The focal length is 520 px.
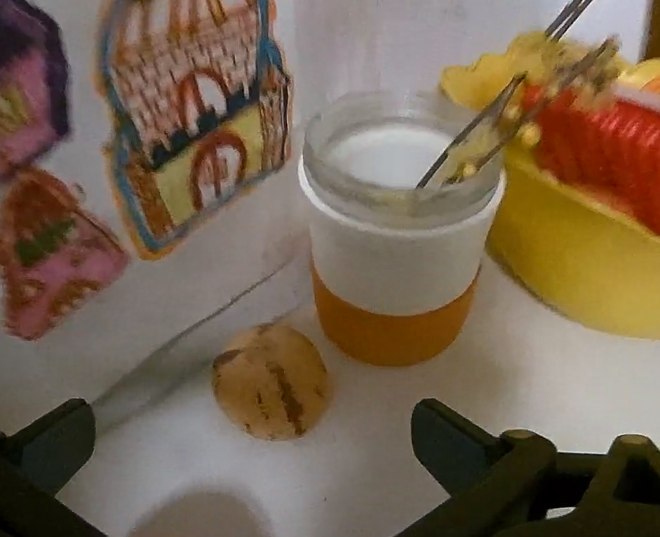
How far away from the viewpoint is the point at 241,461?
211 mm

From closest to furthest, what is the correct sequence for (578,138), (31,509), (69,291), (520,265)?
(31,509)
(69,291)
(578,138)
(520,265)

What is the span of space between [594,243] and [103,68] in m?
0.188

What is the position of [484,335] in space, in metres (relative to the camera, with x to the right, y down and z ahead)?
(0.079, 0.033, 0.259)

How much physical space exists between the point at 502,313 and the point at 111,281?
7.64 inches

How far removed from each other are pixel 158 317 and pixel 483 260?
185 millimetres

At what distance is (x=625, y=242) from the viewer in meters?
0.177

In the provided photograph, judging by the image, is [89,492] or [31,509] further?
[89,492]

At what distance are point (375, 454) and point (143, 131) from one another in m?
0.158

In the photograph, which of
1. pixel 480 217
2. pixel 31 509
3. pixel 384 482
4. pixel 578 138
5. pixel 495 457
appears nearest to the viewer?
pixel 31 509

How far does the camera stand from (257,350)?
20.4 centimetres

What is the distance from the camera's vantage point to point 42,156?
0.134 meters

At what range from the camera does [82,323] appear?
0.172m

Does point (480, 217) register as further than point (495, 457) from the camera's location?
Yes

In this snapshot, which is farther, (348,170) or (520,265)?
(520,265)

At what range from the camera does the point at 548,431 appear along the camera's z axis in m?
0.216

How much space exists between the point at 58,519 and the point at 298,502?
15.7 centimetres

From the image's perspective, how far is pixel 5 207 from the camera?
0.433ft

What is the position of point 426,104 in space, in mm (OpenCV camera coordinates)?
(43, -70, 216)

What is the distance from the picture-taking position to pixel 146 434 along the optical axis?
0.714ft

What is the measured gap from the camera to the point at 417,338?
0.745 feet

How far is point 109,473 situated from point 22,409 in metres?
0.054

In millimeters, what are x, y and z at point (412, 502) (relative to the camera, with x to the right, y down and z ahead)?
(36, 94, 198)
